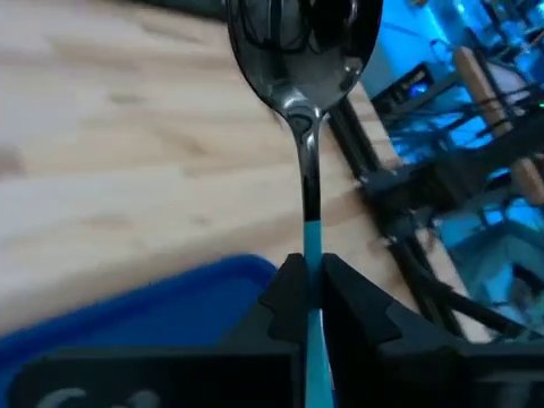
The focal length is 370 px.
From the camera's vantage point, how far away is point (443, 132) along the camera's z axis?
279.0 centimetres

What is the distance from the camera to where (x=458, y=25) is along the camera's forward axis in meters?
4.134

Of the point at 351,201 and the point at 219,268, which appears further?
the point at 351,201

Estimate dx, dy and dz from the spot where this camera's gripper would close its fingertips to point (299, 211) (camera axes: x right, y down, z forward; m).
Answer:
(0.027, -0.010, 0.414)

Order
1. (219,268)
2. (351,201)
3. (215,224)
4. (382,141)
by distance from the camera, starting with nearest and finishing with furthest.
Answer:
(219,268)
(215,224)
(351,201)
(382,141)

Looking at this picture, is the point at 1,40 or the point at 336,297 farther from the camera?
the point at 1,40

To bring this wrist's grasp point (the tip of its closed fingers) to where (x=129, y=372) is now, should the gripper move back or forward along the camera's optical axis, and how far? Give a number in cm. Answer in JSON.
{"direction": "back", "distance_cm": 7.3}

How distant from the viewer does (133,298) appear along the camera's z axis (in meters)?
0.317

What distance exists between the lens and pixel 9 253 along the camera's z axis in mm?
291

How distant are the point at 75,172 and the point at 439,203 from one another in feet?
1.619

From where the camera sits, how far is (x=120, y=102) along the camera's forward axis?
0.410 m

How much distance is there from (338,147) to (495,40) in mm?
4334

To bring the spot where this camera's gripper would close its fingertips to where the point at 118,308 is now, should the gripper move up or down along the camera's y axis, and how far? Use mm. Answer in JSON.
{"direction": "down", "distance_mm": 68}

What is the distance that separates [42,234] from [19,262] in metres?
0.029

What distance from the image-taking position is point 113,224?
351mm

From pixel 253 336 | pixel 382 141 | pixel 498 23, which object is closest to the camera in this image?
pixel 253 336

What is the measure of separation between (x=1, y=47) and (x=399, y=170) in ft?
2.050

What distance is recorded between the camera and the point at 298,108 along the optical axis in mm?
99

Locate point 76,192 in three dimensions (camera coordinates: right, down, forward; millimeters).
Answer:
(-181, -11, 342)

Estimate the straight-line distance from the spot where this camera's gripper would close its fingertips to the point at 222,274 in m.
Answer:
0.294

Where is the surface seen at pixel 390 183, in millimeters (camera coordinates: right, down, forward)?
(216, -38, 665)

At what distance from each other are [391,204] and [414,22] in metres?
4.613

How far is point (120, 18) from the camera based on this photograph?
45.7cm

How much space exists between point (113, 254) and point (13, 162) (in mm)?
115

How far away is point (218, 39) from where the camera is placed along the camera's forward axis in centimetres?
56.2

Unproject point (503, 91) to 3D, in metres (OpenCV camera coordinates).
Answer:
(1.173, -0.570, 1.826)

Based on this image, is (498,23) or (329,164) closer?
(329,164)
